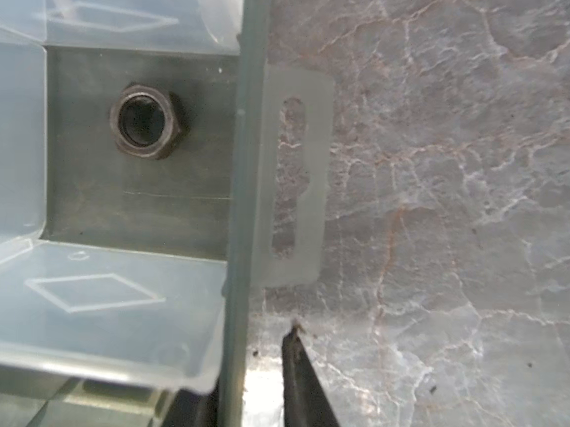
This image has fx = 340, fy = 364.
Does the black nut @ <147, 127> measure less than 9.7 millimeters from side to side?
no
